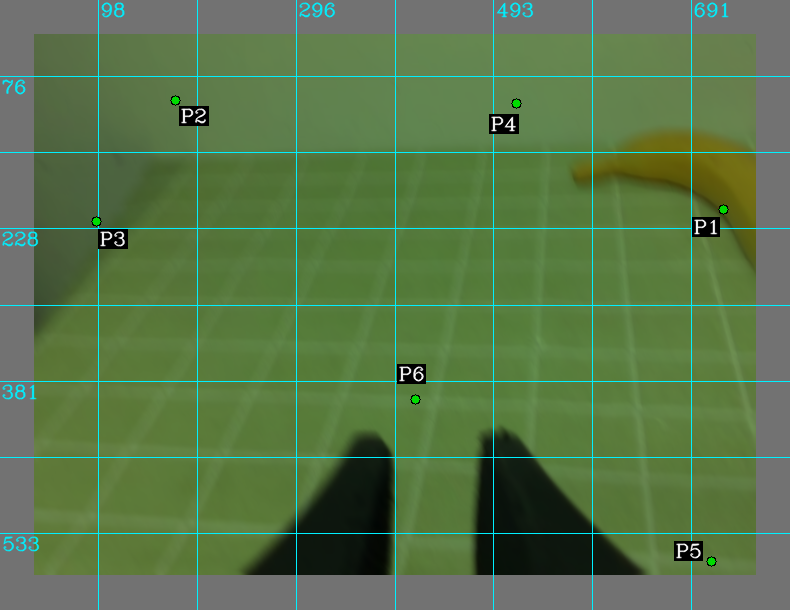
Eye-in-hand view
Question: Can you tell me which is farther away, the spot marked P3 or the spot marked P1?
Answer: the spot marked P3

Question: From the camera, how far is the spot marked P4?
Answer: 0.554 m

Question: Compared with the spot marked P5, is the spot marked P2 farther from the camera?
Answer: yep

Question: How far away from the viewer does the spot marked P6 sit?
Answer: 0.356 m

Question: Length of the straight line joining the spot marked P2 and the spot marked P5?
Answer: 0.503 m

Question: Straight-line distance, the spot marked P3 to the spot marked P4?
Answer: 0.389 m

